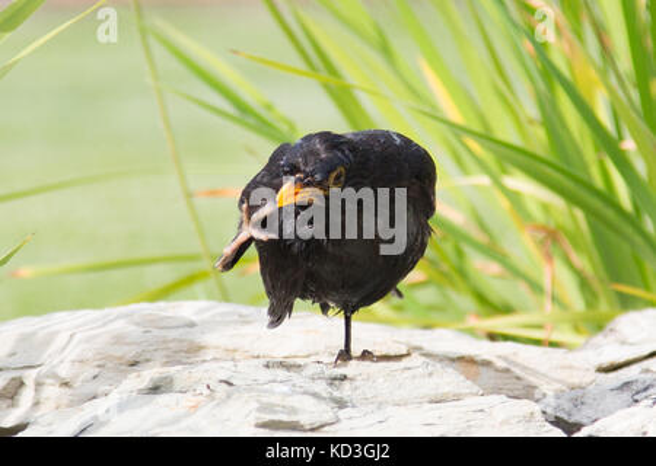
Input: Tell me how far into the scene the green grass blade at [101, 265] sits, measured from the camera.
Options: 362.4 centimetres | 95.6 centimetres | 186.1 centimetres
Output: 95.6 centimetres
